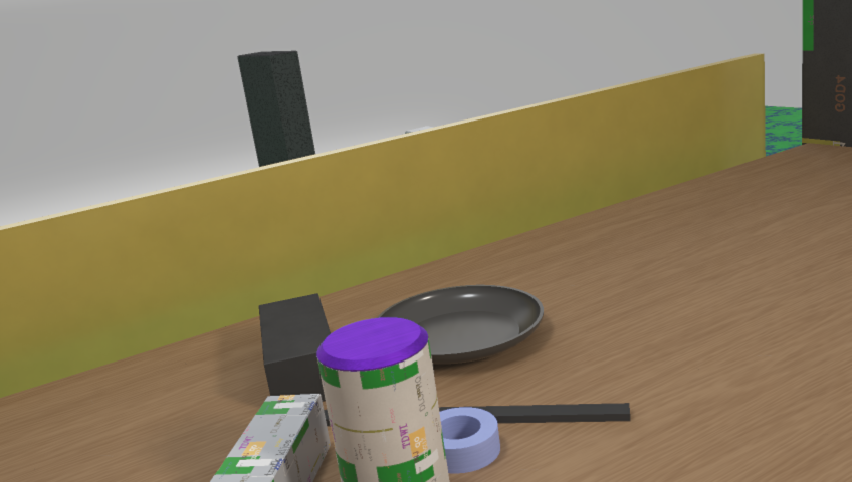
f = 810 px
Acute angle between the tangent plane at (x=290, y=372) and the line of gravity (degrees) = 0°
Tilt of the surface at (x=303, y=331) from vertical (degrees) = 90°
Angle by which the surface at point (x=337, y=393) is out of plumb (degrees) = 0°
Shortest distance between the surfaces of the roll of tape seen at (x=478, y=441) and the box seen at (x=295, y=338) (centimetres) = 11.2 cm
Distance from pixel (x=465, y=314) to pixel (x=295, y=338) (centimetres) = 18.5 cm
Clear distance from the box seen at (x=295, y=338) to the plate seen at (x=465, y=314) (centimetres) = 3.8 cm
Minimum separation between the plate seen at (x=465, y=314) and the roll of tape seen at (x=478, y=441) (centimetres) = 8.4 cm
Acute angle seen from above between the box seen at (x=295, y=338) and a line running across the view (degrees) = 77°
